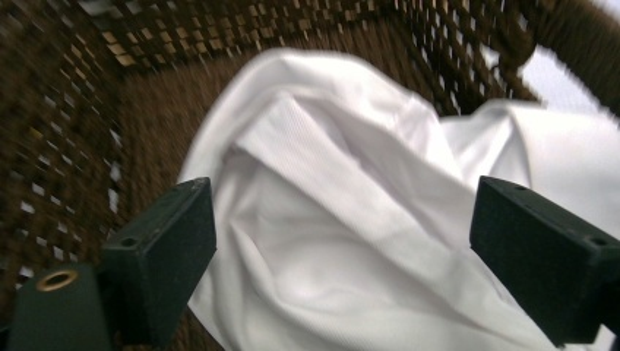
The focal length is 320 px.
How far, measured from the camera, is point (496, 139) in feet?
0.503

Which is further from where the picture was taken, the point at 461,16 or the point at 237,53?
the point at 237,53

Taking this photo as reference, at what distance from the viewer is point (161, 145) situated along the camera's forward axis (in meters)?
0.232

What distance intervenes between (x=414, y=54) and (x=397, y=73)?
0.024 m

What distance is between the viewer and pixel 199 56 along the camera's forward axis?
26.7 cm

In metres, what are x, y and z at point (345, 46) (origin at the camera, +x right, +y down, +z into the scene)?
(0.031, -0.114, 0.279)

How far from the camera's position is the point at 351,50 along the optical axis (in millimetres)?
277

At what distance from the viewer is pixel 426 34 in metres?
0.258

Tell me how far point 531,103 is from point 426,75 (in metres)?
0.090

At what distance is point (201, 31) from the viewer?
250 millimetres

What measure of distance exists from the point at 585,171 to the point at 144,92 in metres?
0.288

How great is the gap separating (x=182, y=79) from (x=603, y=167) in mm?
276

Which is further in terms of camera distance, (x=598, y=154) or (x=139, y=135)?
(x=139, y=135)

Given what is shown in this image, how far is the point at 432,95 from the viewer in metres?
0.255

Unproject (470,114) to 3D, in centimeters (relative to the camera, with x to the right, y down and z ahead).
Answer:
(11.5, -4.4, 22.8)

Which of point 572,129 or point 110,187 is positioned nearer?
point 572,129

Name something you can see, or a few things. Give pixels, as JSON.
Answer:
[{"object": "cloth", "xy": [344, 242]}]

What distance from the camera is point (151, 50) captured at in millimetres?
248
